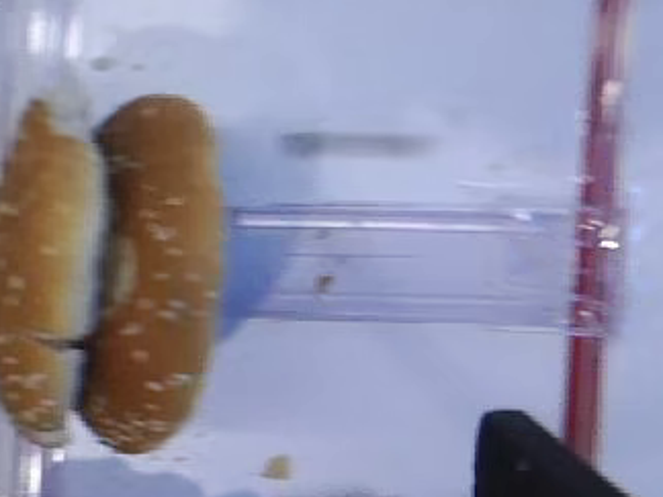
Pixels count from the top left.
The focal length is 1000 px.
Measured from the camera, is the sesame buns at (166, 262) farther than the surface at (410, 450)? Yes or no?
no
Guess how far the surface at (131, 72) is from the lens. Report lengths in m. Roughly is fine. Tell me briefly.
Maybe 0.30 metres.
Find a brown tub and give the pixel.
I can't answer that: there isn't a brown tub in the photo.
